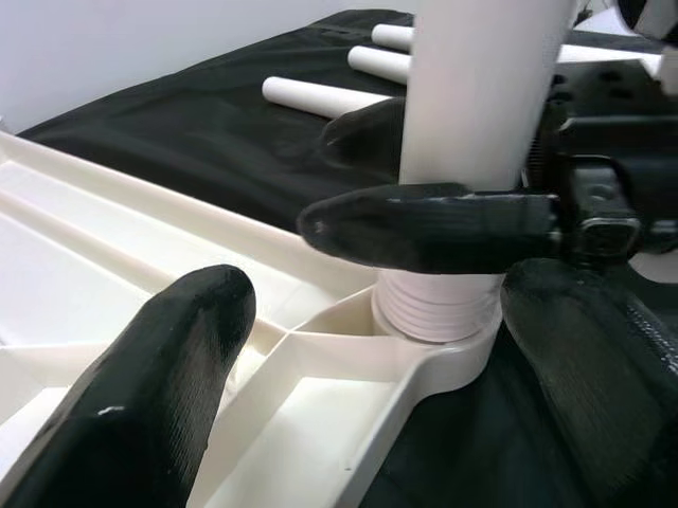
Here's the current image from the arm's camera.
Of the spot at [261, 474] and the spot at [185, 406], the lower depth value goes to the spot at [185, 406].
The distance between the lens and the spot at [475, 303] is 14.4cm.
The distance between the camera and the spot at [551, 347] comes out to 8.0cm.
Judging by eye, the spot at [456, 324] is 15.0cm from the camera.
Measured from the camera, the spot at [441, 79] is 10.0cm away.
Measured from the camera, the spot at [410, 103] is 11.0cm away.
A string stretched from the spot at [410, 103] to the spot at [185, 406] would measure 8.8cm.
